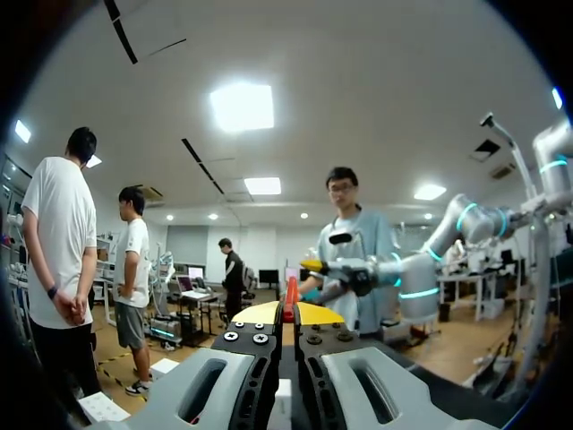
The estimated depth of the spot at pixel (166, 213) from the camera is 4193mm.
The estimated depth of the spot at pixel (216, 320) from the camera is 3349mm.
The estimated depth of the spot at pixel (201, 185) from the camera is 3195mm.
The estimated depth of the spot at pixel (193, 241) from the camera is 5021mm.
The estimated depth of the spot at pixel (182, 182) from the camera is 2996mm.
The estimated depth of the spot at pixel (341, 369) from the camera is 49mm.
